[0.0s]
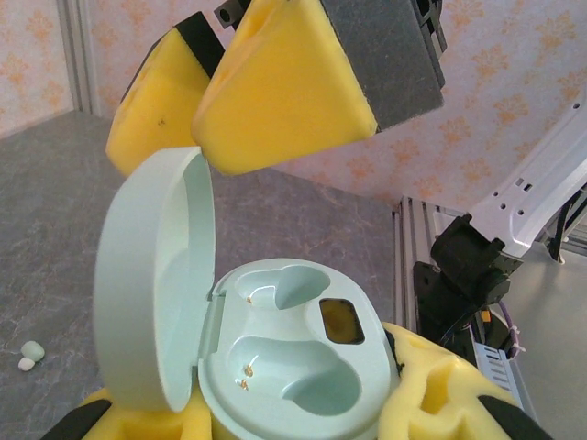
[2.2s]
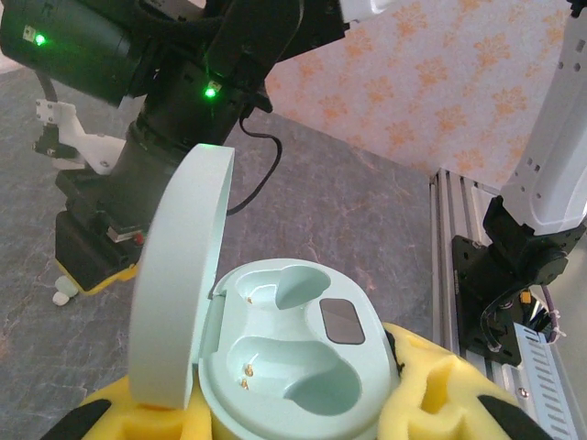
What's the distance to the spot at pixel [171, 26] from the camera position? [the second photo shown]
18.5 centimetres
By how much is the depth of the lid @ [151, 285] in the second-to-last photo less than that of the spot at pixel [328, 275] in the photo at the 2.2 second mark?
4.8 centimetres
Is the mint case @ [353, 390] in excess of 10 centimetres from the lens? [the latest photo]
nope
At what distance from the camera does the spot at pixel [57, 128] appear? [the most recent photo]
26.1 centimetres
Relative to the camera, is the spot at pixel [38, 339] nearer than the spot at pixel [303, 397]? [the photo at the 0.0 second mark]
nope
